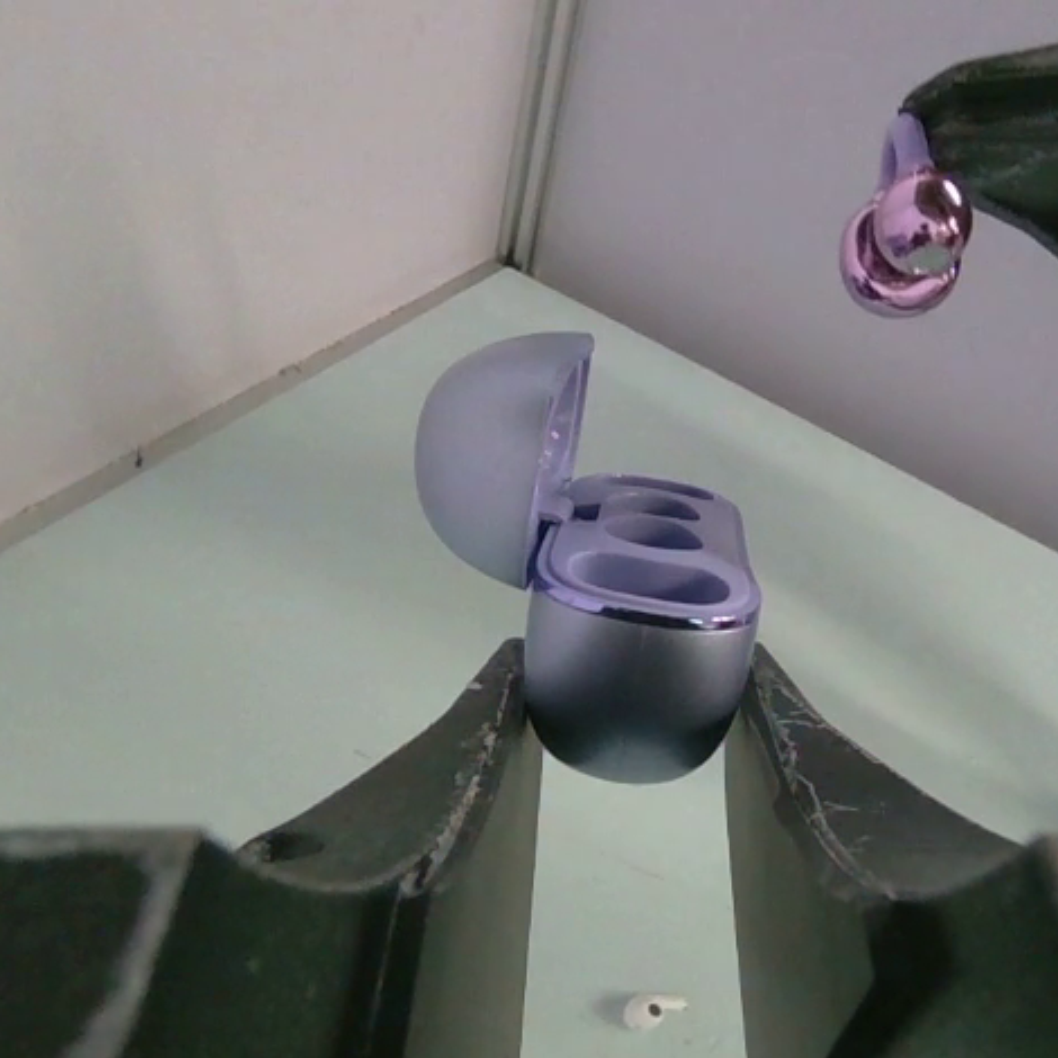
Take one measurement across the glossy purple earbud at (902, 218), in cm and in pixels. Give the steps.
Physical span ≈ 1.4 cm
Edge pixels: (867, 203), (964, 246)
Apparent span = √((964 − 867)² + (246 − 203)²) = 106 px
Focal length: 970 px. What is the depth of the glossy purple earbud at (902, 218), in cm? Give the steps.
Depth = focal length × physical span ÷ apparent span = 970 × 1.4 ÷ 106 = 12.8 cm
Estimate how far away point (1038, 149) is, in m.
0.129
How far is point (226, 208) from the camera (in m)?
0.596
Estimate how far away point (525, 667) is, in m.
0.120
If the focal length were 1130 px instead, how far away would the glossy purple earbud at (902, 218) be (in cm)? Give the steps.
Depth = focal length × physical span ÷ apparent span = 1130 × 1.4 ÷ 106 = 14.9 cm
